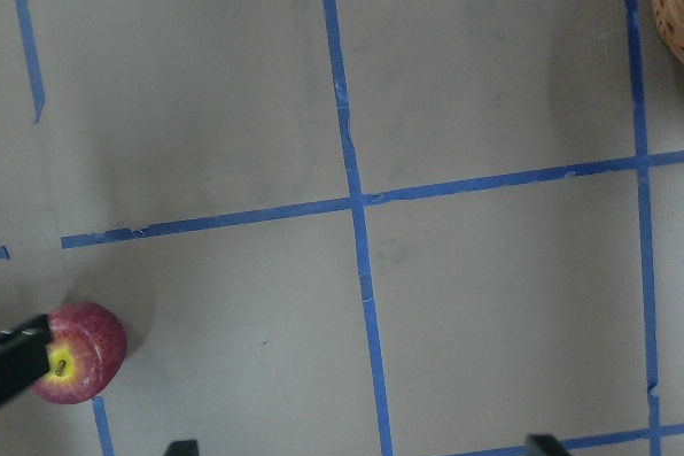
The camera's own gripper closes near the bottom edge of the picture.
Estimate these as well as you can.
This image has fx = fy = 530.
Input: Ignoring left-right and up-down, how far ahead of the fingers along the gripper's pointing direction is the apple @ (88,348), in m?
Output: 0.232m
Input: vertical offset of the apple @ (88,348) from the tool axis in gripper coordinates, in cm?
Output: 3.6cm down
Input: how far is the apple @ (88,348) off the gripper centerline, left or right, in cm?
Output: 18.3cm left
